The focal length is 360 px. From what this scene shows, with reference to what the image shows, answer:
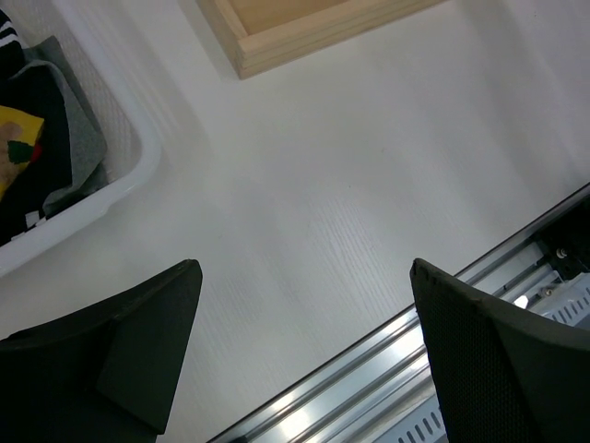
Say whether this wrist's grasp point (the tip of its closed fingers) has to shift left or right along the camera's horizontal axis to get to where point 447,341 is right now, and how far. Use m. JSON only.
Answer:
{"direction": "right", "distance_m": 0.045}

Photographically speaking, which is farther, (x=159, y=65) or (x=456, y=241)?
(x=456, y=241)

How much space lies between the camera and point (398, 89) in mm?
450

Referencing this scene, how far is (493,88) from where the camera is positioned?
0.482m

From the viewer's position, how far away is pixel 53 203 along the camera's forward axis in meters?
0.305

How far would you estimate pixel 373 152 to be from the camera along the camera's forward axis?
0.426 meters

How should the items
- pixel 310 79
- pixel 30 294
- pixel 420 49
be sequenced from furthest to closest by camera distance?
pixel 420 49 → pixel 310 79 → pixel 30 294

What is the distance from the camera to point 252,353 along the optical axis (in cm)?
35.7

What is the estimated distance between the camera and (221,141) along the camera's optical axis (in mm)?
391

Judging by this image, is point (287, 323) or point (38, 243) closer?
point (38, 243)

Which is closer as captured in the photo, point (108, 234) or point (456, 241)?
point (108, 234)

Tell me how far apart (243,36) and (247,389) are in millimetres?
352

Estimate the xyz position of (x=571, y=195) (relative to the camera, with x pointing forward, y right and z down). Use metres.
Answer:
(0.475, 0.362, -0.036)

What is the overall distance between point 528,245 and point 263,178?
33.9cm

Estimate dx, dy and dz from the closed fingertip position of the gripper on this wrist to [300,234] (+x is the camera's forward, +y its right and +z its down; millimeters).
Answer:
(241, 0, -5)

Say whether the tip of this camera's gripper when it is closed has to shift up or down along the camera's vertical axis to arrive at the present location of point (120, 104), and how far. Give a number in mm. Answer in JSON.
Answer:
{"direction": "up", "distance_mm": 109}

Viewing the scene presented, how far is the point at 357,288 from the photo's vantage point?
1.285 ft

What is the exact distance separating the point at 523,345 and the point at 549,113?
1.797 feet

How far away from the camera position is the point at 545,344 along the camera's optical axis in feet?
0.215

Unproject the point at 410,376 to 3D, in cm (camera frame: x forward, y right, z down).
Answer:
(38.4, 11.9, 16.5)

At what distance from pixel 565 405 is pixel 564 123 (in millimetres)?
568

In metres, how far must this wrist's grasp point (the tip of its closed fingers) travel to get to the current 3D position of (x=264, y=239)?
0.235

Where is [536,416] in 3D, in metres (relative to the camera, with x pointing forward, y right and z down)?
(0.069, 0.046, 0.038)

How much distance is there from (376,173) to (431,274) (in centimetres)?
30.9

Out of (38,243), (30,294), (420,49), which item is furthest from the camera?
(420,49)

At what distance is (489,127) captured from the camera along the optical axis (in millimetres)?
468

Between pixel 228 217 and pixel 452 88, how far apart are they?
335 mm
